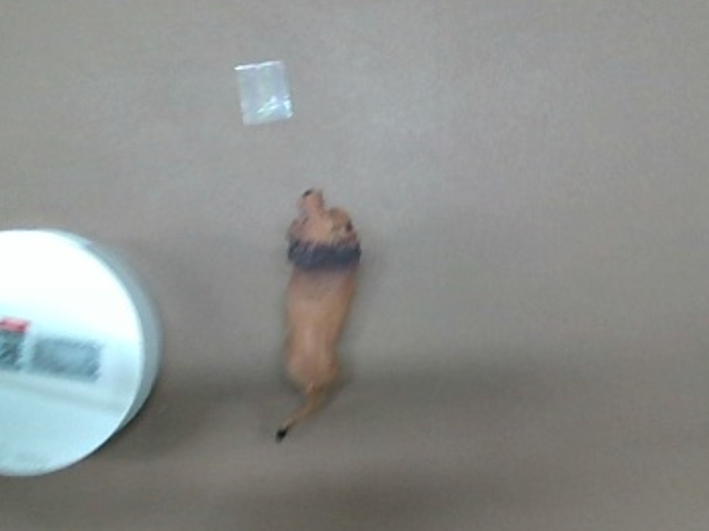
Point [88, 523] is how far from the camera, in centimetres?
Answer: 41.6
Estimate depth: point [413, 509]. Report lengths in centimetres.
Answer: 41.8
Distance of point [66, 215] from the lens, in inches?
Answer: 16.1
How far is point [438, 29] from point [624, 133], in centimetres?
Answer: 11.0
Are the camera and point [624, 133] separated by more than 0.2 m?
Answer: Yep
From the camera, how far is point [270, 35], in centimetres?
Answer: 40.7
